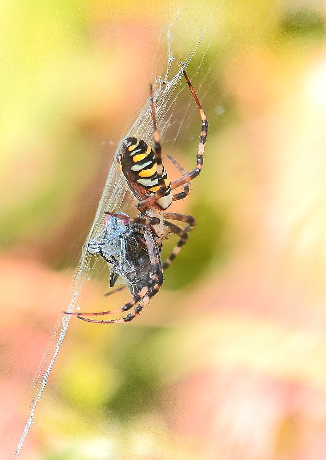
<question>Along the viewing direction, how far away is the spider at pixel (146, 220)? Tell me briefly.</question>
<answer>Looks like 7.4 cm.</answer>
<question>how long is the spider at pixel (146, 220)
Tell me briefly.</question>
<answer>It's 4.0 cm long.</answer>
